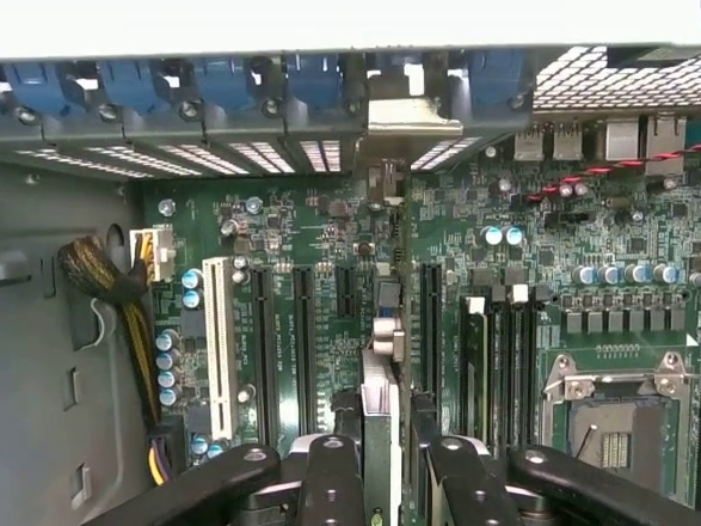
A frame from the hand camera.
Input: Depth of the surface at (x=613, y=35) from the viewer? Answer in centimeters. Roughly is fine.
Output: roughly 8 centimeters
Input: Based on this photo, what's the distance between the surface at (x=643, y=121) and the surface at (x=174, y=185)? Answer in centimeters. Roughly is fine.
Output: roughly 21 centimeters
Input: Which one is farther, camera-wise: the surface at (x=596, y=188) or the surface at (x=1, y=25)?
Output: the surface at (x=596, y=188)
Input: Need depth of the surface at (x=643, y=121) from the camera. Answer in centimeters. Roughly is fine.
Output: roughly 20 centimeters
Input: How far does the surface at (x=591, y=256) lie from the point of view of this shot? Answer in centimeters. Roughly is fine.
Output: roughly 23 centimeters
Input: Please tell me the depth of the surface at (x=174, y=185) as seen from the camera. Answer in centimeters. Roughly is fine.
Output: roughly 23 centimeters
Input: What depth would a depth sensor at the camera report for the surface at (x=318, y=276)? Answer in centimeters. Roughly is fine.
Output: roughly 23 centimeters
